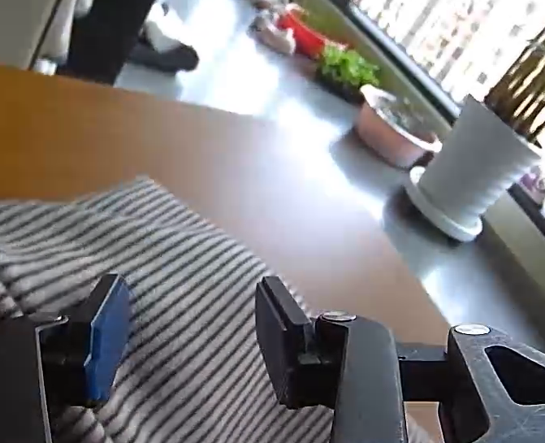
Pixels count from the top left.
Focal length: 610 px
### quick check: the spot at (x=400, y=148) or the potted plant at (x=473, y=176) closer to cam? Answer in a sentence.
For the spot at (x=400, y=148) versus the potted plant at (x=473, y=176), closer to the camera is the potted plant at (x=473, y=176).

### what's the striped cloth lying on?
It's on a smooth brown wooden-looking tabletop.

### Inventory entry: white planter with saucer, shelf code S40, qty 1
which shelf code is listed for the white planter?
S40

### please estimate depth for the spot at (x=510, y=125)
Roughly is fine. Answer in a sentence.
Judging by eye, the spot at (x=510, y=125) is 1.8 m from the camera.

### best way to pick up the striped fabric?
Pinch a raised fold between the fingers and lift slowly so it doesn't snag.

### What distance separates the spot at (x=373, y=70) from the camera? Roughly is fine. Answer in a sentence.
The spot at (x=373, y=70) has a depth from the camera of 2.5 m.

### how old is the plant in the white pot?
Can't tell from the photo.

